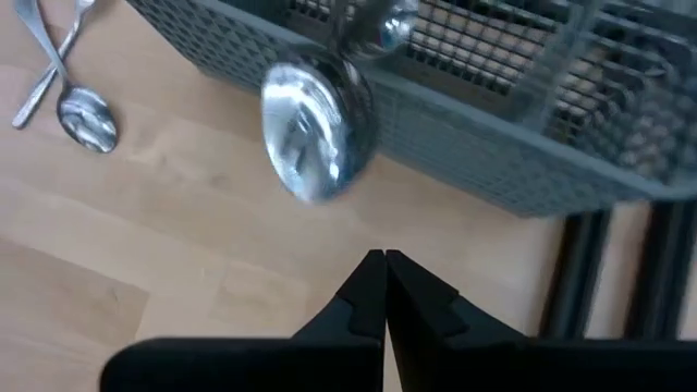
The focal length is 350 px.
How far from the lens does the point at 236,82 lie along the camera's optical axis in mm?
269

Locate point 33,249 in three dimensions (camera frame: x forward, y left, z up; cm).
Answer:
(28.0, 25.5, -4.2)

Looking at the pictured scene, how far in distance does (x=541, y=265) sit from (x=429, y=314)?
0.228 m

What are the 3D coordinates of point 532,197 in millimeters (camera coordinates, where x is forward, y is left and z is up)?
(202, -105, 0)

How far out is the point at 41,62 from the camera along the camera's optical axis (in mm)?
304

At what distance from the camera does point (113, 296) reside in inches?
10.66

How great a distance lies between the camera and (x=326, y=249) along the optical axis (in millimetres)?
267

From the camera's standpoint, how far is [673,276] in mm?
237

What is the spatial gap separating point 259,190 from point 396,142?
0.118 meters

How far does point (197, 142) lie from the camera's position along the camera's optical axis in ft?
0.939

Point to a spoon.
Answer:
(317, 125)

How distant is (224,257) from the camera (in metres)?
0.270

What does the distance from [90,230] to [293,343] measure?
1.045 ft

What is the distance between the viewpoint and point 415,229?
0.867 feet

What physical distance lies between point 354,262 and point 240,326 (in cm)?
9.8

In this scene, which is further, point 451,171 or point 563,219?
point 563,219

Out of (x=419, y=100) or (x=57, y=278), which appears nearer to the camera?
(x=419, y=100)

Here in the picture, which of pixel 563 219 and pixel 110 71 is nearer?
pixel 563 219
